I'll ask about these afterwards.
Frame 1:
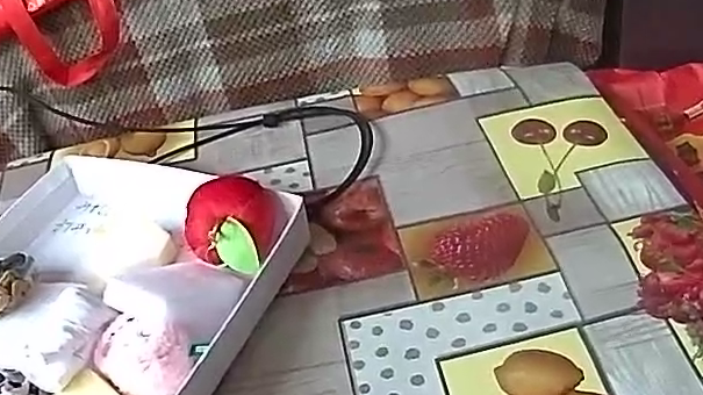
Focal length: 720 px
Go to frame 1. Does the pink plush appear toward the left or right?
Left
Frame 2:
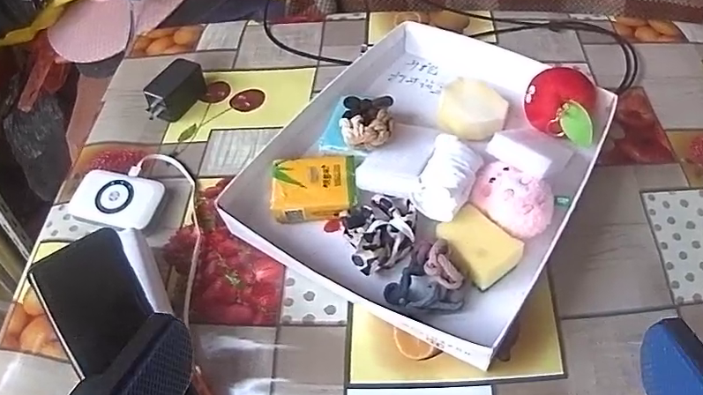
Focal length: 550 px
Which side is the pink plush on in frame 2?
Right
